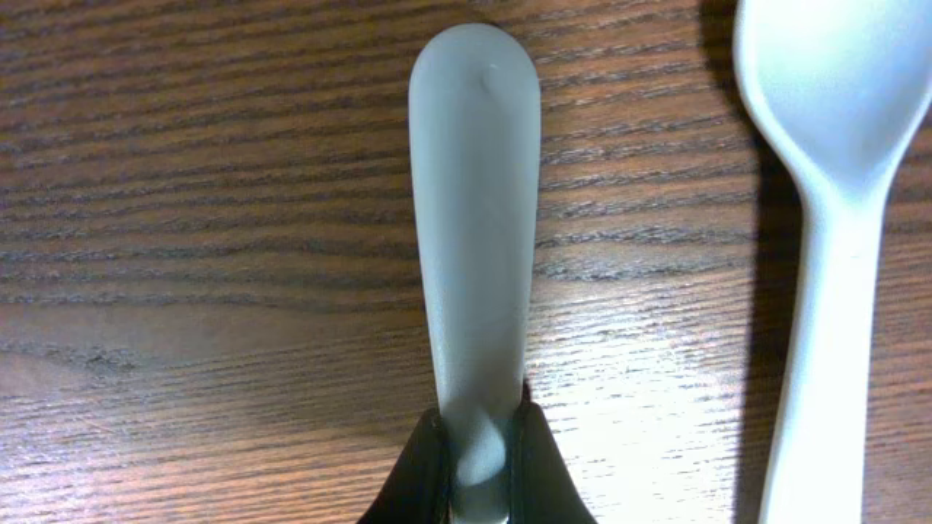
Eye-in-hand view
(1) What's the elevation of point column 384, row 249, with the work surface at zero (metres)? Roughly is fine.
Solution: 0.00 m
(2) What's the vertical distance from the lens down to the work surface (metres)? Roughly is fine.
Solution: 0.09 m
